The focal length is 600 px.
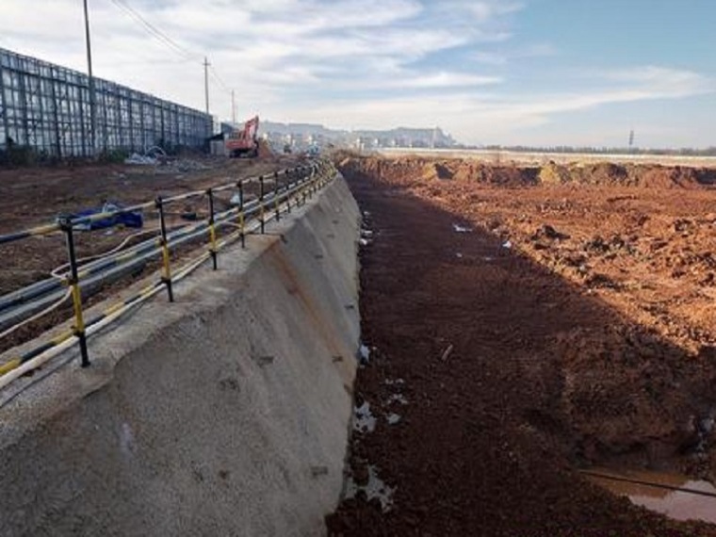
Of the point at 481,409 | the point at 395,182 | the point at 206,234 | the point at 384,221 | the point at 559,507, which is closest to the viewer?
the point at 559,507

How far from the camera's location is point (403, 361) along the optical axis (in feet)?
36.3

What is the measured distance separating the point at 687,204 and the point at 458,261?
2355 centimetres

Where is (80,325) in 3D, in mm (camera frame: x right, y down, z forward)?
(-2000, 411, 4359)

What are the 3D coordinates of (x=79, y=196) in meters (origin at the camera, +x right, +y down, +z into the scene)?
(-8.88, -2.30, 19.28)

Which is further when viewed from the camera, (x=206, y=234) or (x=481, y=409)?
(x=206, y=234)

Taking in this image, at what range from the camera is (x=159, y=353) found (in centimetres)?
510

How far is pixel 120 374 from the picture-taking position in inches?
176

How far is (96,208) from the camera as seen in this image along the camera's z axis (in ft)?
52.5

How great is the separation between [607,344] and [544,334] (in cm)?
140

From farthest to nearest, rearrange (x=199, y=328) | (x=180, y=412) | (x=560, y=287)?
(x=560, y=287)
(x=199, y=328)
(x=180, y=412)

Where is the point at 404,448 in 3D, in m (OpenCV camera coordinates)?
(0.62, 2.39, 8.01)

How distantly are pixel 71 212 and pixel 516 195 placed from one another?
34.5 meters

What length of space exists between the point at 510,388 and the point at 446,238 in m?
14.6

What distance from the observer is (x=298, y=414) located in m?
6.70

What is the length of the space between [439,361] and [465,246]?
1243cm

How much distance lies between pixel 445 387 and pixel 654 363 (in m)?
4.21

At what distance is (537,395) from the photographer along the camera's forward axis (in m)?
10.2

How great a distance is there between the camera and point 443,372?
422 inches

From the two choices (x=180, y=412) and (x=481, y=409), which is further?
(x=481, y=409)

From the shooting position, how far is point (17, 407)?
377 cm

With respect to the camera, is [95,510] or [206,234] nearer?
[95,510]

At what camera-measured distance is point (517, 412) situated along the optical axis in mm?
9594
